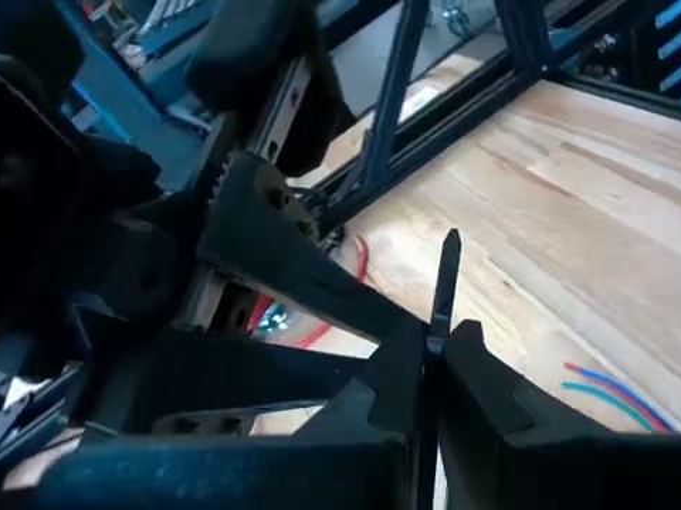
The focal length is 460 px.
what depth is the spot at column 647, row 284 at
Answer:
27.8 cm
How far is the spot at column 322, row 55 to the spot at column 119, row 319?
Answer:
9.7 cm
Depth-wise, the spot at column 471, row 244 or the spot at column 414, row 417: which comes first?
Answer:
the spot at column 414, row 417
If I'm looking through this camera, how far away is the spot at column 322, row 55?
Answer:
14.6 cm
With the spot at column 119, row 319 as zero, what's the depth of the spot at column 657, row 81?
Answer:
43.3 cm
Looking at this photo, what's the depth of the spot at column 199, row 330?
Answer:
11.1 cm
